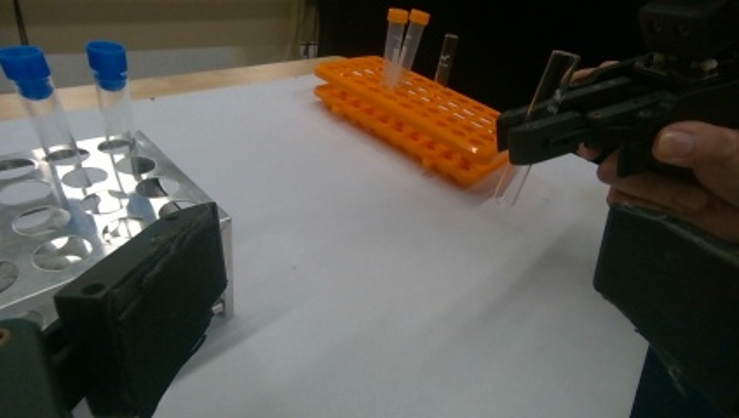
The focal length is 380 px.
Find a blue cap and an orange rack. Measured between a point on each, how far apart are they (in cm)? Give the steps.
Blue cap: at (107, 53), depth ≈ 17.6 cm
Orange rack: at (427, 119), depth ≈ 39.1 cm
Difference across the image ≈ 18.4 cm
Depth difference = 39.1 - 17.6 = 21.5 cm
Total distance = √(difference across the image² + depth difference²) = √(18.4² + 21.5²) = 28.3 cm
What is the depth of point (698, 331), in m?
0.068
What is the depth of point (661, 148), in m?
0.193
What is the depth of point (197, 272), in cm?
7.7
